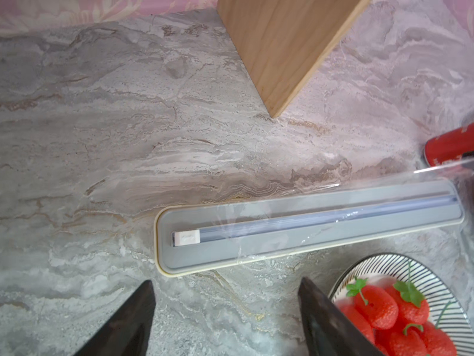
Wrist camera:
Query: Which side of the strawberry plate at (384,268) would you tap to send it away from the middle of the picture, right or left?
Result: left
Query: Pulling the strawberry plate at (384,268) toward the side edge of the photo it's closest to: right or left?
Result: right
